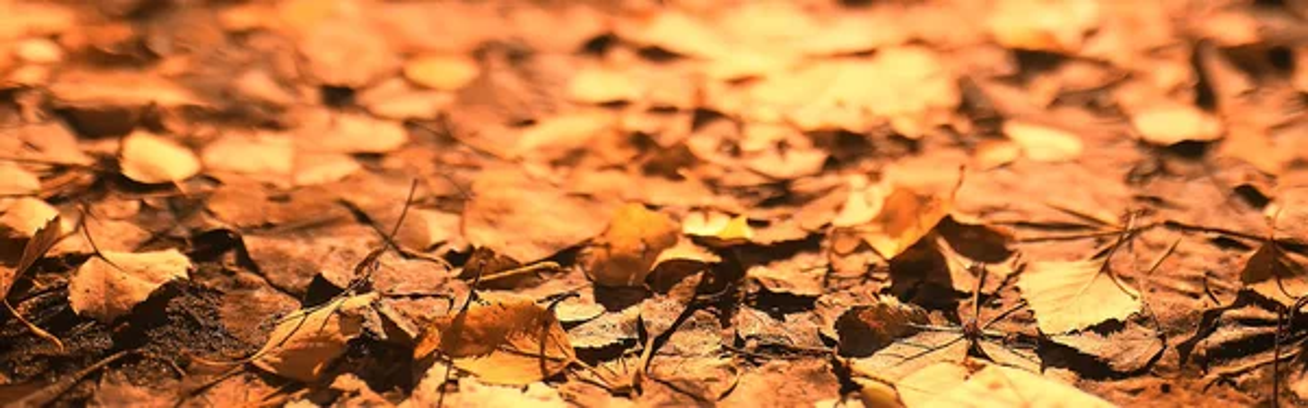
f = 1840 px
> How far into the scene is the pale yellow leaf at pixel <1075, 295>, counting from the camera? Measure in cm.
Maybe 65.6 cm.
